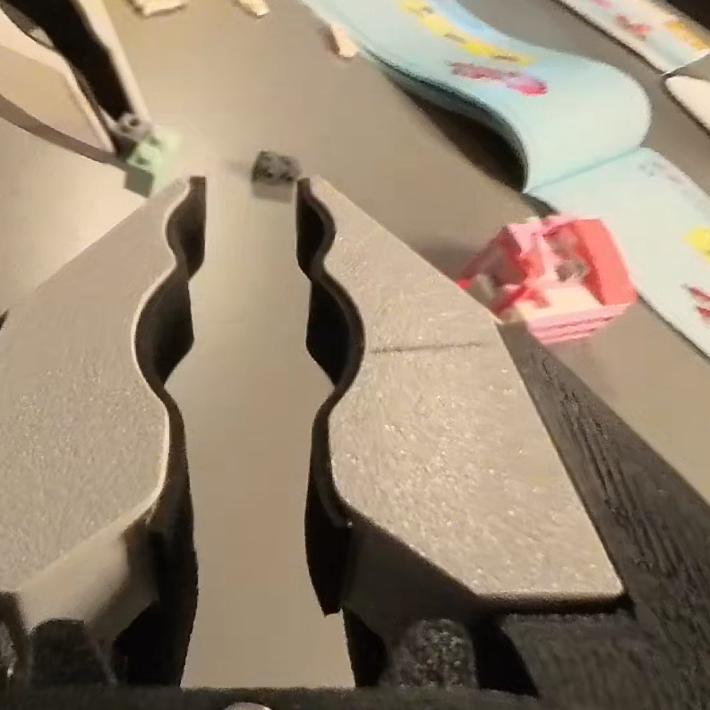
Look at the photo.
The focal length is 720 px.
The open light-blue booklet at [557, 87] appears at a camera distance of 37.2 centimetres.
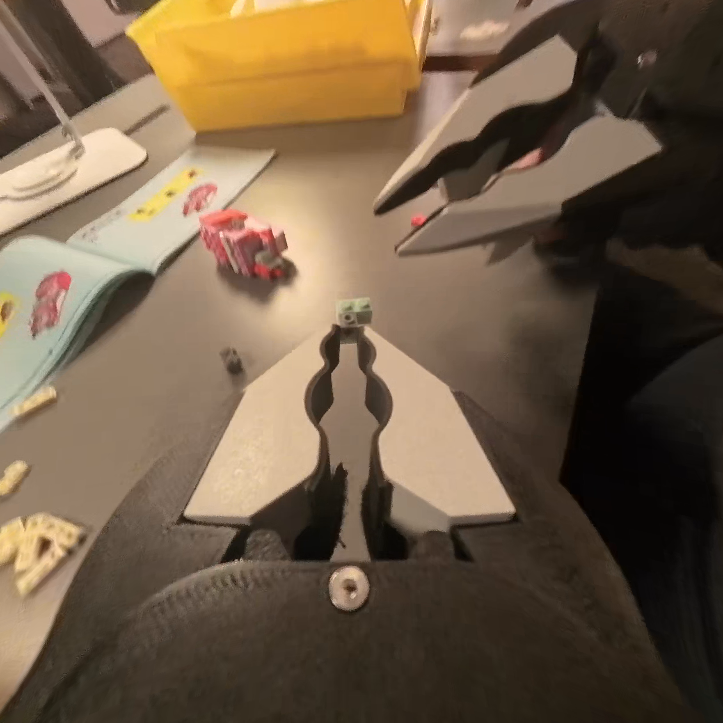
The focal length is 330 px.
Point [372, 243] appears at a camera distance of 26.1 centimetres.
